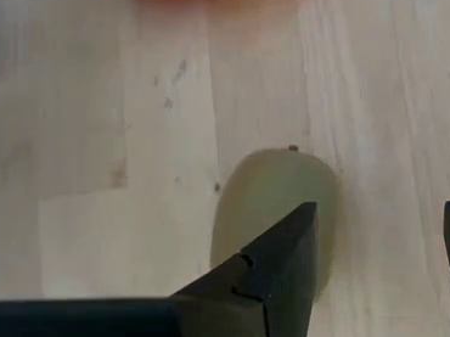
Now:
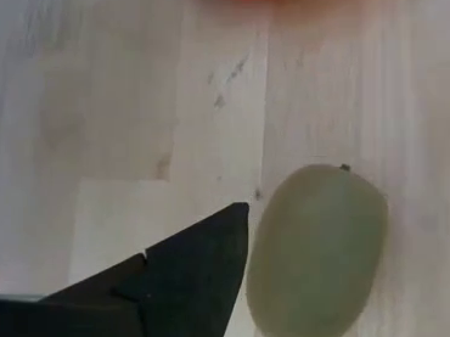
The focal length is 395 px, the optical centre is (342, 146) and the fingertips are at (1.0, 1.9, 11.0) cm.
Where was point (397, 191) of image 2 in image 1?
[350, 166]
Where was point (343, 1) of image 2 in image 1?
out of view
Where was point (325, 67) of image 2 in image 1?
[266, 55]
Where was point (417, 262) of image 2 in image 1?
[379, 231]
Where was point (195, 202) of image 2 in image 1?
[158, 205]
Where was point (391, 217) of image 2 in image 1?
[347, 192]
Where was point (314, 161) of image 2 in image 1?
[263, 146]
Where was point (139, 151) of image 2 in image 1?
[93, 163]
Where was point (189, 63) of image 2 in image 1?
[131, 70]
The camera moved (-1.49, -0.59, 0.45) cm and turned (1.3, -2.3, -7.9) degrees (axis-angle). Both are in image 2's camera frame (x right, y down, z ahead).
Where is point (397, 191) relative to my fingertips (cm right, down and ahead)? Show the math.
Match in image 1: (350, 166)
Lens distortion: small
With the camera's turn undone = (350, 166) rotated by (-1.3, 2.3, 7.9) degrees = (362, 177)
Parallax in x = 362 - 397 = -35 px
Pixels from centre = 362 - 342 = 20 px
Depth = (focal length · move right - pixels from centre · move ahead) / parallax = (395 · (-1.49) - 20 · 0.45) / (-35) = (-588.55 - 9) / (-35) = -597.55 / (-35) = 17.1 cm
Right of the camera = (x - centre x) · depth / focal length = (397 - 342) · 17.1 / 395 = 2.4 cm
Down from the camera = (y - centre y) · depth / focal length = (191 - 146) · 17.1 / 395 = 1.9 cm
Offset = (right, down, depth) - fingertips = (2.4, 1.9, 17.1) - (1.0, 1.9, 11.0) = (1.4, 0.0, 6.1) cm
Between the fingers? no
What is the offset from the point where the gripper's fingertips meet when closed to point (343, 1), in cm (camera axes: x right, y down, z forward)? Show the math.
Match in image 1: out of view, so can't triangulate
Estimated depth ≈ 19.2 cm
Right of the camera = (x - centre x) · depth / focal length = (343 - 342) · 19.2 / 395 = 0.0 cm
Down from the camera = (y - centre y) · depth / focal length = (1 - 146) · 19.2 / 395 = -7.0 cm
Offset = (right, down, depth) - fingertips = (0.0, -7.0, 19.2) - (1.0, 1.9, 11.0) = (-1.0, -8.9, 8.2) cm
Between the fingers? no
